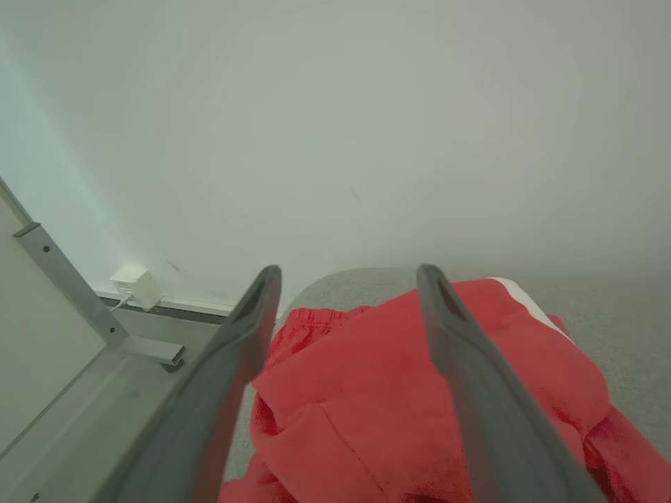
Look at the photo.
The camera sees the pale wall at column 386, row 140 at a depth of 45.6 cm.
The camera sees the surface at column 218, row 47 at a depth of 46.6 cm.
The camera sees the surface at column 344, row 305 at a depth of 37.8 cm.
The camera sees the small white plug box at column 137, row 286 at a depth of 82.3 cm.
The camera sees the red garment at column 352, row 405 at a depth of 16.9 cm.
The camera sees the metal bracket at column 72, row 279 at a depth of 69.9 cm.
